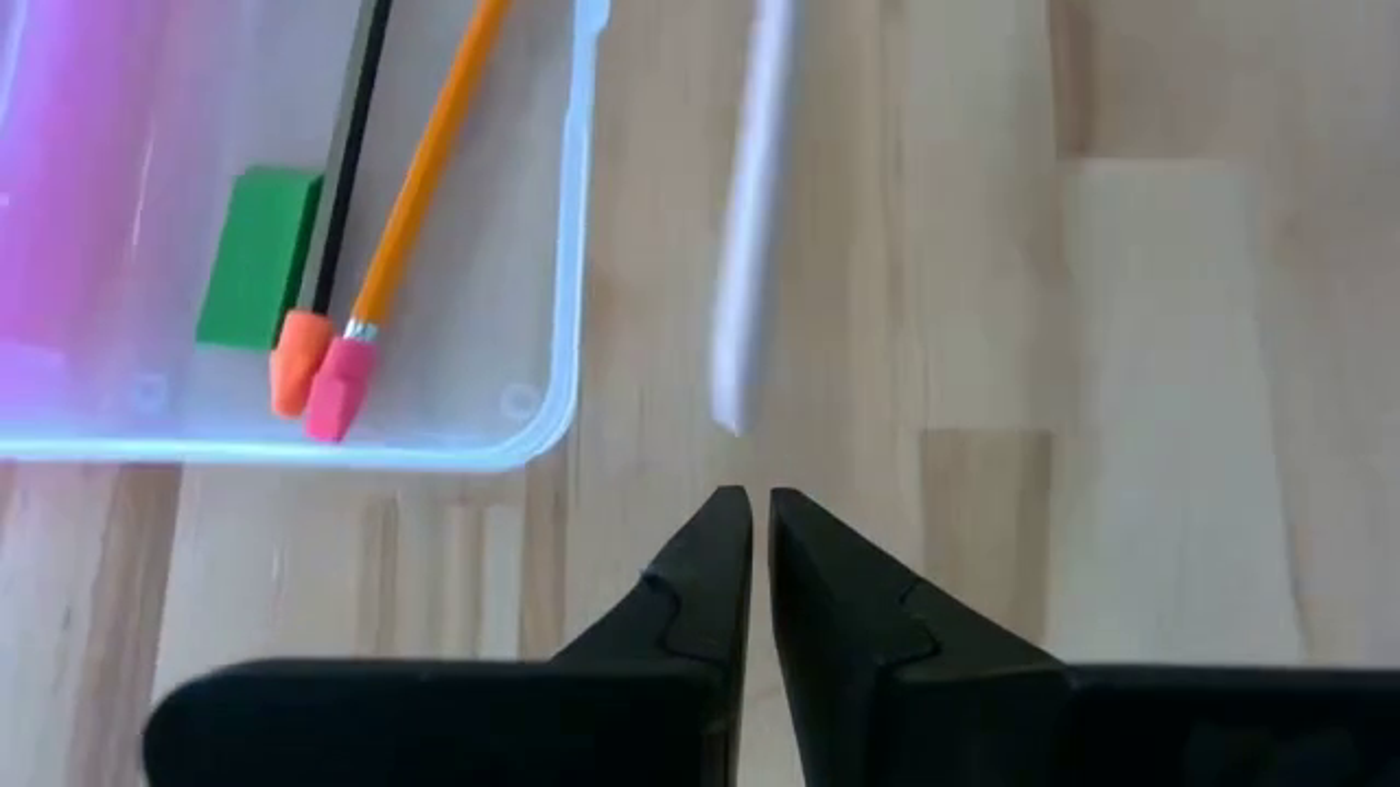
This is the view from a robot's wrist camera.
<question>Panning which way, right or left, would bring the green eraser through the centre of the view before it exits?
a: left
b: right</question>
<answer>a</answer>
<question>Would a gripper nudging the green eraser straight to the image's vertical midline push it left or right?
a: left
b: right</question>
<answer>b</answer>
